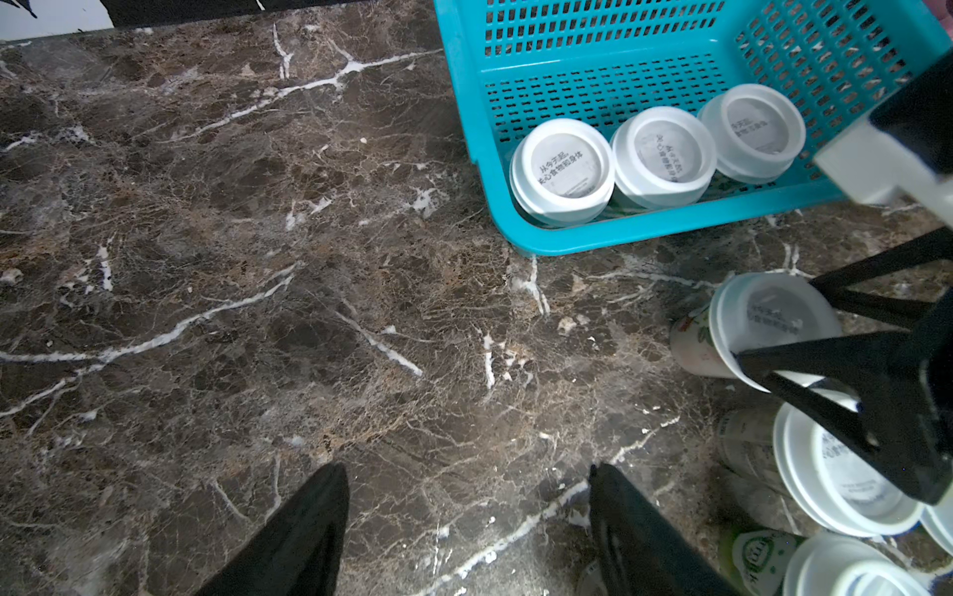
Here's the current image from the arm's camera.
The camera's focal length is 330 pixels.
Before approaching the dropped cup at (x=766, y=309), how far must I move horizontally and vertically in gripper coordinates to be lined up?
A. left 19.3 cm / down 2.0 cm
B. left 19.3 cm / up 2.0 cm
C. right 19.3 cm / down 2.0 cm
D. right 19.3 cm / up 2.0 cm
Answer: C
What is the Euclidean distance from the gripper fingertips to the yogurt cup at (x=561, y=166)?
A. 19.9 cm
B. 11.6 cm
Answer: A
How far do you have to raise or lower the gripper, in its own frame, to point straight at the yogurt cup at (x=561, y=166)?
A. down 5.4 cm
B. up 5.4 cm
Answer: B
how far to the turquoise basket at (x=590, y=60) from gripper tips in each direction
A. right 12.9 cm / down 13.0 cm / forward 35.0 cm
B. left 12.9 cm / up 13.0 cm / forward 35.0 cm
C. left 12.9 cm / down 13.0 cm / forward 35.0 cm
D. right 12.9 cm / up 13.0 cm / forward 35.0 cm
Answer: D
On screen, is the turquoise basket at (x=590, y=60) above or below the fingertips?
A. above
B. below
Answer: A
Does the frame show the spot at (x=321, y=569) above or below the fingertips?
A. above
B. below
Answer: B
